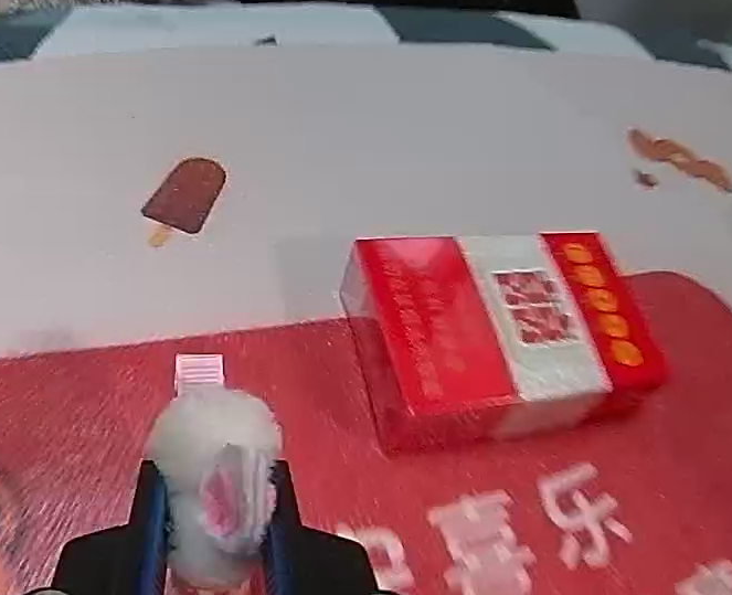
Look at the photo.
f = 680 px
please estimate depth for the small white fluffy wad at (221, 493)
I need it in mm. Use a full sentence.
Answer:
The estimated depth of the small white fluffy wad at (221, 493) from the camera is 106 millimetres.
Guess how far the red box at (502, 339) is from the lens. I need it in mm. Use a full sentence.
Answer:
The scene depth at the red box at (502, 339) is 181 millimetres.
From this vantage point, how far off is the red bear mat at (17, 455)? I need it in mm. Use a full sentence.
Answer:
The estimated depth of the red bear mat at (17, 455) from the camera is 150 millimetres.
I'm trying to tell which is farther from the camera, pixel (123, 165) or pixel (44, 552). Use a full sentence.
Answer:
Between pixel (123, 165) and pixel (44, 552), the greater distance from the camera belongs to pixel (123, 165).
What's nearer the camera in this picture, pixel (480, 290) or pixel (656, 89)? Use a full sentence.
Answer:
Between pixel (656, 89) and pixel (480, 290), the nearer to the camera turns out to be pixel (480, 290).
